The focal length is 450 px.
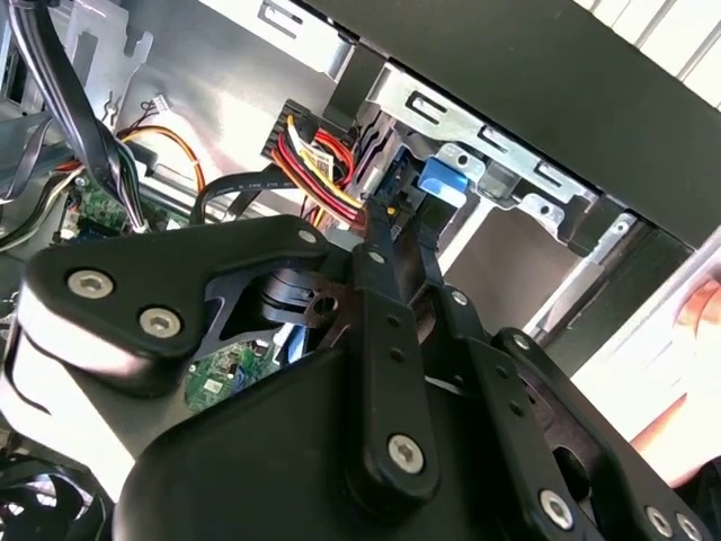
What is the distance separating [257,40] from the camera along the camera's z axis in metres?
0.270

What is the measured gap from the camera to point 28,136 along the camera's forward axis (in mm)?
213

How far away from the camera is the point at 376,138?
0.678ft

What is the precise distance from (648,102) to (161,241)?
0.134 meters

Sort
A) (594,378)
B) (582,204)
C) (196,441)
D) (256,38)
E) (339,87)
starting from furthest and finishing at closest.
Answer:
1. (594,378)
2. (256,38)
3. (582,204)
4. (339,87)
5. (196,441)

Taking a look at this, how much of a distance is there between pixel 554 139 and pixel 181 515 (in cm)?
13.0

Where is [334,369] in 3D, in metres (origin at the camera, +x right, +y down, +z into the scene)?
(-0.005, 0.019, 0.083)

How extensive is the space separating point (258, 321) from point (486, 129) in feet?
0.282

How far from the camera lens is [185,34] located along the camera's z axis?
26.7 cm

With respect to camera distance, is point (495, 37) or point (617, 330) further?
point (617, 330)

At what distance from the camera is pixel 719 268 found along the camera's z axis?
353 millimetres

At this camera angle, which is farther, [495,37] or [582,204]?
[582,204]

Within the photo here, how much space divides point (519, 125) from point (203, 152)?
23.1 centimetres

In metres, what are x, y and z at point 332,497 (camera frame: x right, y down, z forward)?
(-0.004, 0.032, 0.061)

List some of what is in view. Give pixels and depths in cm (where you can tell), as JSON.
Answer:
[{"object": "disk wire", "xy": [310, 152]}, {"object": "blue carrier", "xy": [443, 180], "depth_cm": 14.7}]

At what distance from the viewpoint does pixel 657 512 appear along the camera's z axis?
0.078 meters

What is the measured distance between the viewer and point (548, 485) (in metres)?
0.069

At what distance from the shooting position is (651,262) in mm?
149
